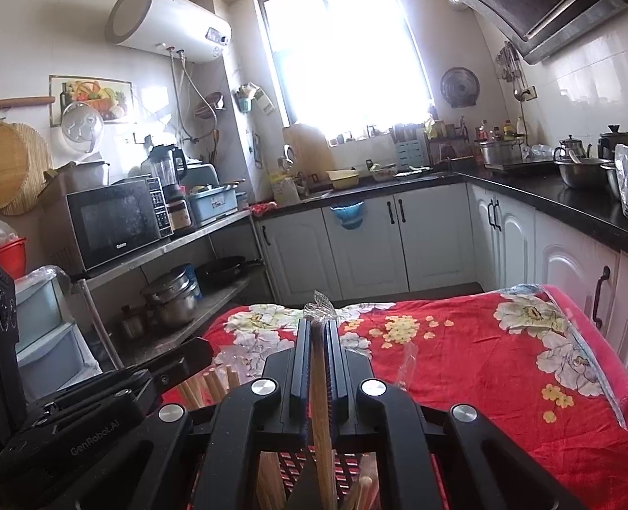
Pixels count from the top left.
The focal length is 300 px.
Input: How far away from the viewer does the spot at pixel (413, 98) sit?
Output: ~1.83 m
Input: What depth does the camera see the spot at pixel (365, 68) at?
Output: ~1.87 m
Input: How much farther from the viewer is the spot at pixel (454, 125) than the spot at pixel (497, 405)?
Output: ~1.45 m
Input: Depth to the spot at pixel (446, 280), please.
Output: ~1.58 m
